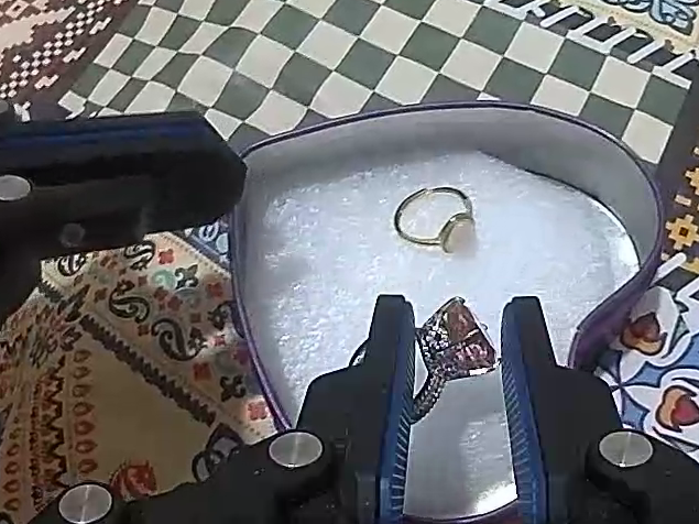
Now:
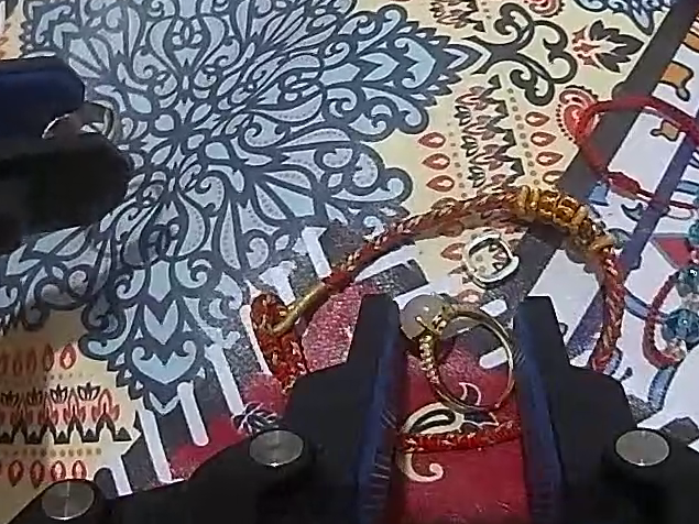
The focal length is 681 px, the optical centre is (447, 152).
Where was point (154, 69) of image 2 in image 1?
out of view
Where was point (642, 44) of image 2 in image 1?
out of view
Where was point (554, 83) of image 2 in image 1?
out of view
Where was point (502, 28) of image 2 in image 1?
out of view
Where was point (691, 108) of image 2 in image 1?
out of view
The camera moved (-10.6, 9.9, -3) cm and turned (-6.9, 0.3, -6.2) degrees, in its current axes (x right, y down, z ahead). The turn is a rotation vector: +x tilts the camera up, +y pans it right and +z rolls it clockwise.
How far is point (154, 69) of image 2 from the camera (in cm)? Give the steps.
Same point in image 1: out of view, so can't triangulate
Depth ≈ 16.9 cm
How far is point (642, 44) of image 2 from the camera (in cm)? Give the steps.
Same point in image 1: out of view, so can't triangulate
Depth ≈ 16.6 cm
